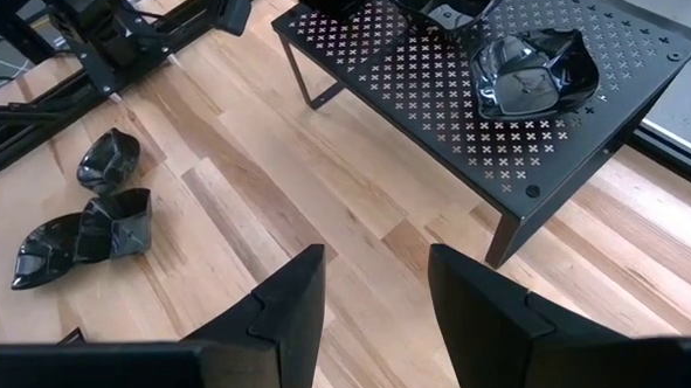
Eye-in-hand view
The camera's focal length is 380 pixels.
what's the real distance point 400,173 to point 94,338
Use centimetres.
approx. 39.5 cm

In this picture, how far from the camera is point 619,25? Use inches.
approx. 12.8 in

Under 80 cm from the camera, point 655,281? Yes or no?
yes

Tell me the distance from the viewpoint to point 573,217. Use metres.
approx. 0.392 m

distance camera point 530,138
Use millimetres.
approx. 290 mm

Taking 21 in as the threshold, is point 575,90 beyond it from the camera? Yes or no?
no

